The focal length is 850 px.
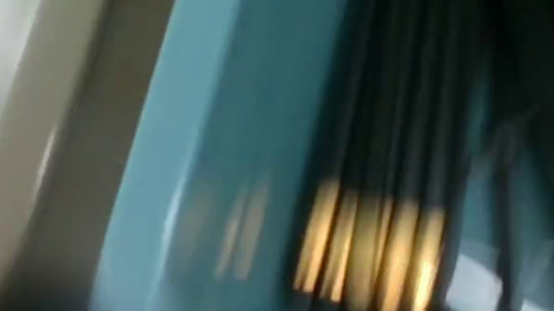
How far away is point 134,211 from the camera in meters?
0.167

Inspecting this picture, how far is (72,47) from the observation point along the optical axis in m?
0.189

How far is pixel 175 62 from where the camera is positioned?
0.174 m

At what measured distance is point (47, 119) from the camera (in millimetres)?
184

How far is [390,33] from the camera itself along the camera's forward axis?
0.222 metres

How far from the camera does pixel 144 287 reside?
0.164 m

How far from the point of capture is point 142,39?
211 mm

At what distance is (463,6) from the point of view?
225 mm

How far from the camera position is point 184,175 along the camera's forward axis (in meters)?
0.169
